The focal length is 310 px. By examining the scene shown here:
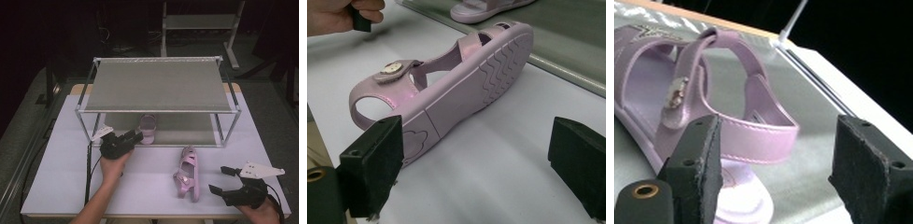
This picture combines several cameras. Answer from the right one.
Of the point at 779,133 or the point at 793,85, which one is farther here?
the point at 793,85

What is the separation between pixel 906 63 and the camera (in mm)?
1146

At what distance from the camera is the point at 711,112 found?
13.2 centimetres

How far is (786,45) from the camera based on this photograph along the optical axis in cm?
48.3

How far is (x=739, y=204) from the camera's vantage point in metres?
0.15

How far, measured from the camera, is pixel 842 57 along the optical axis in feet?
4.25

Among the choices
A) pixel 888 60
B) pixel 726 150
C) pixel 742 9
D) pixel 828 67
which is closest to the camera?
pixel 726 150

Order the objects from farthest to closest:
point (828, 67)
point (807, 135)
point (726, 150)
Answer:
1. point (828, 67)
2. point (807, 135)
3. point (726, 150)

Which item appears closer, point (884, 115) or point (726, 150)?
point (726, 150)

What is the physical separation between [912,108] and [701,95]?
115.9 cm

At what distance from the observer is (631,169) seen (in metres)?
0.16

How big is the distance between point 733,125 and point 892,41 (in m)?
1.18

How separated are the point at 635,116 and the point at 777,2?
1384 mm

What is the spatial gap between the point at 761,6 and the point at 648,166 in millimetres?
1435

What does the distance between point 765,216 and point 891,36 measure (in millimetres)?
1168

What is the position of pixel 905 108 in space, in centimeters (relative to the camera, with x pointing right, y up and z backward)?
(52.3, 1.2, -115.8)

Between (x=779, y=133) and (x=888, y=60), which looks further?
(x=888, y=60)

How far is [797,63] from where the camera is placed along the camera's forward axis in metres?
0.45

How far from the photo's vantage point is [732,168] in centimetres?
17.2

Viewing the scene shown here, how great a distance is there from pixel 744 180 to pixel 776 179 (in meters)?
0.05

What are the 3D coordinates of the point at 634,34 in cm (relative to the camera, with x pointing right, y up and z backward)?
(-8.4, 5.0, -19.7)

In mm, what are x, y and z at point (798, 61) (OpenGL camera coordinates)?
(51, 73, -453)

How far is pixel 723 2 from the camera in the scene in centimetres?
160.6
